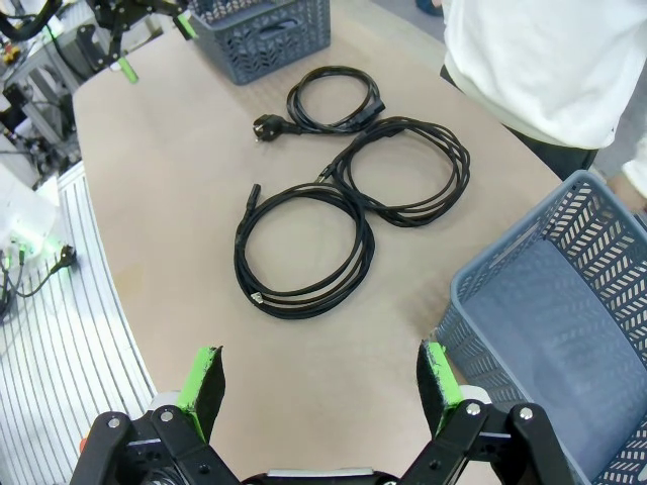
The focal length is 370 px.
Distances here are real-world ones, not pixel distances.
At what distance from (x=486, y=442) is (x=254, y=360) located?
0.329 meters

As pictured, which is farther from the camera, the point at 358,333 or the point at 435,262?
the point at 435,262

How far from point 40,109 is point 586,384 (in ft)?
8.082

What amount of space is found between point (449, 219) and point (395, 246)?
3.07 inches

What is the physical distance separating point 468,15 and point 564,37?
6.20 inches

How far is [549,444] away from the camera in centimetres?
7.2

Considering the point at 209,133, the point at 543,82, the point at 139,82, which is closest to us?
the point at 543,82

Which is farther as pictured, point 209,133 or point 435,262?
point 209,133

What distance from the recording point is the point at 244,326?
1.318ft

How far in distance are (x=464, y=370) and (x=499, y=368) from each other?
99 mm

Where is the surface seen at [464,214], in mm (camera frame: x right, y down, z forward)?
(178, -46, 435)

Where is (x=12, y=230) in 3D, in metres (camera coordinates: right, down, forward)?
(-0.648, -0.042, 0.567)

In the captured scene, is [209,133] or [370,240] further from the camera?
[209,133]

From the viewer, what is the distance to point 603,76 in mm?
329

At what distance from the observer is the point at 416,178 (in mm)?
465

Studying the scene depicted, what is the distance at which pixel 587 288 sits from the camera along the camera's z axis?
0.367 m

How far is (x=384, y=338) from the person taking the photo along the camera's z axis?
381 millimetres

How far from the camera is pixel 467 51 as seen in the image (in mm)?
479

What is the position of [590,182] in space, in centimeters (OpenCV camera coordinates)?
(27.3, -7.0, 29.9)

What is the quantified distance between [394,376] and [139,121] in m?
0.590

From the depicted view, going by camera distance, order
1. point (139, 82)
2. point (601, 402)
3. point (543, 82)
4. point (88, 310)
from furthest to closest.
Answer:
point (139, 82)
point (88, 310)
point (543, 82)
point (601, 402)

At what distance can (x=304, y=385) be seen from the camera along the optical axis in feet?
1.207

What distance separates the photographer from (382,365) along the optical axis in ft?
1.212
